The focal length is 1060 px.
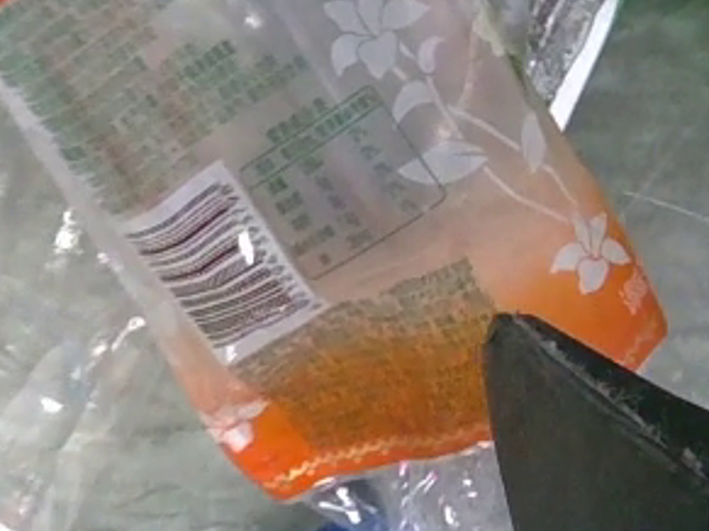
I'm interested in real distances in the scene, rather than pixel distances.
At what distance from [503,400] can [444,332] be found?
0.024 m

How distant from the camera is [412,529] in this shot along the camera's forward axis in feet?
0.682

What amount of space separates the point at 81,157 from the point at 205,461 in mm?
114

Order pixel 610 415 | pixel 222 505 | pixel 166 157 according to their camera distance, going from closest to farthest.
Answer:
pixel 610 415, pixel 166 157, pixel 222 505

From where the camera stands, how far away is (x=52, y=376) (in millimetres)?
241

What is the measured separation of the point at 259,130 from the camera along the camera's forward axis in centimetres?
15.7

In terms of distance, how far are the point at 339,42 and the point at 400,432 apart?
6.5cm

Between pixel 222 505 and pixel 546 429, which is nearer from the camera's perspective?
pixel 546 429

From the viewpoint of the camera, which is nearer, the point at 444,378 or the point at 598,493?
the point at 598,493

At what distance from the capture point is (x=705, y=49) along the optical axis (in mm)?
245

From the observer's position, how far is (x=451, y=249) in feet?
0.538

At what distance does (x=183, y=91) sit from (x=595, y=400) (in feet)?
0.247

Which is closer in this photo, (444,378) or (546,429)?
(546,429)

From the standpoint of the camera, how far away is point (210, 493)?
249mm

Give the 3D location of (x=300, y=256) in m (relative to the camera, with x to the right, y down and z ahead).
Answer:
(-0.009, -0.001, 0.164)

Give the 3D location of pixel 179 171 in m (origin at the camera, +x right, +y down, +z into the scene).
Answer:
(-0.027, -0.014, 0.157)

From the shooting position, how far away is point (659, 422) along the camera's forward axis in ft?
0.338

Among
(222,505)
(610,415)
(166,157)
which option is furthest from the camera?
(222,505)

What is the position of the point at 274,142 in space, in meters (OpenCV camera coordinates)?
(-0.013, -0.018, 0.158)

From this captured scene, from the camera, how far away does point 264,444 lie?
187 mm

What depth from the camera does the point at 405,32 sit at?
0.157 metres

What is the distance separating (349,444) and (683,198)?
11.1 cm

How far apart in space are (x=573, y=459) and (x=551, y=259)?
5.5cm
